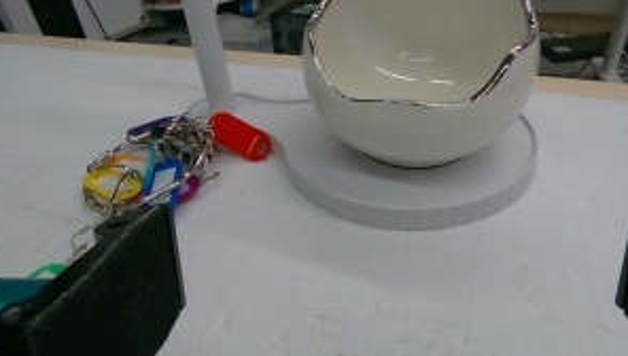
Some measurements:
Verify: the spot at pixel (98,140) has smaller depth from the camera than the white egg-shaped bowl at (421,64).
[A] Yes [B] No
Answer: [B]
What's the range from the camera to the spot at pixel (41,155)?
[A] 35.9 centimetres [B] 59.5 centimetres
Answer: [A]
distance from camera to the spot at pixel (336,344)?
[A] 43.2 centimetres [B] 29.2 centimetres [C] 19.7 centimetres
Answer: [C]
